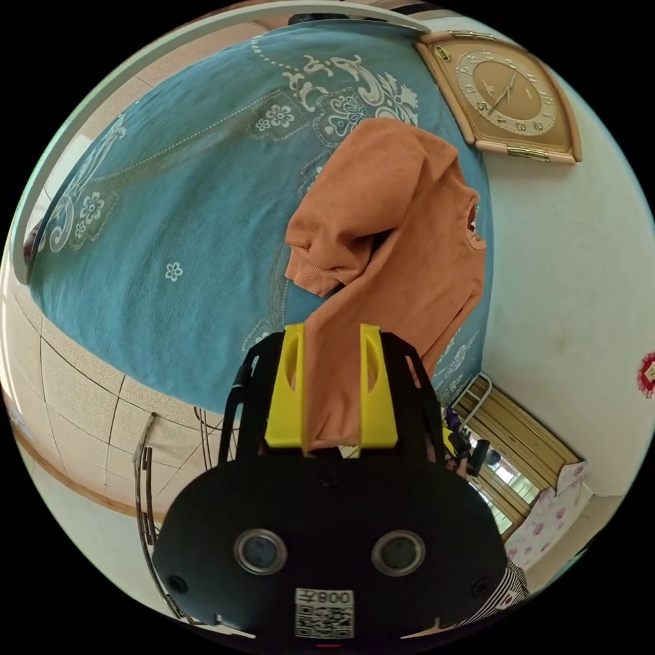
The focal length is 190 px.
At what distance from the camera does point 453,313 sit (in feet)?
2.02

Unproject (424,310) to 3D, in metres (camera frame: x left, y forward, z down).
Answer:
(-0.279, 0.523, -0.065)

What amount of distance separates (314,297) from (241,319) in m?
0.13

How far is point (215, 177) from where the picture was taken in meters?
0.17

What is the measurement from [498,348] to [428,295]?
1253 mm

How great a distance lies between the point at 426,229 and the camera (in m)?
0.39

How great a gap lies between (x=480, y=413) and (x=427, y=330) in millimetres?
1796

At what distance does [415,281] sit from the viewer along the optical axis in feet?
1.47

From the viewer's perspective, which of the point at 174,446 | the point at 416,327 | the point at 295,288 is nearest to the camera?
the point at 295,288

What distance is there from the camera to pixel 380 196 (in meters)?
0.20

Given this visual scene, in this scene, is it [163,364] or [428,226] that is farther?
[428,226]

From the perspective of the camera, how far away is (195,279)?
224 millimetres

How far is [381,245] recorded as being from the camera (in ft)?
0.92

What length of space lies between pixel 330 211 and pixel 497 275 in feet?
3.37

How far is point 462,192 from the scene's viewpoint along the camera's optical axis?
37.3 centimetres

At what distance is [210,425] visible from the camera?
1105 mm

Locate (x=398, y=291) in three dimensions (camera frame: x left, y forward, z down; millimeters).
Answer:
(-162, 432, -98)

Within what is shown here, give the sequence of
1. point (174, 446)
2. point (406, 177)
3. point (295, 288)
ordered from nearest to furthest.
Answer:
point (406, 177), point (295, 288), point (174, 446)

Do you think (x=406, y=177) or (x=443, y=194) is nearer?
(x=406, y=177)

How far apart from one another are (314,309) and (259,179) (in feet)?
0.77

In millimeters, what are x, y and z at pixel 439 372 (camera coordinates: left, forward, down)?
(-588, 924, 214)

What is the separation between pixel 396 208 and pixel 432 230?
0.26 metres

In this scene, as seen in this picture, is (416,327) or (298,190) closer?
(298,190)
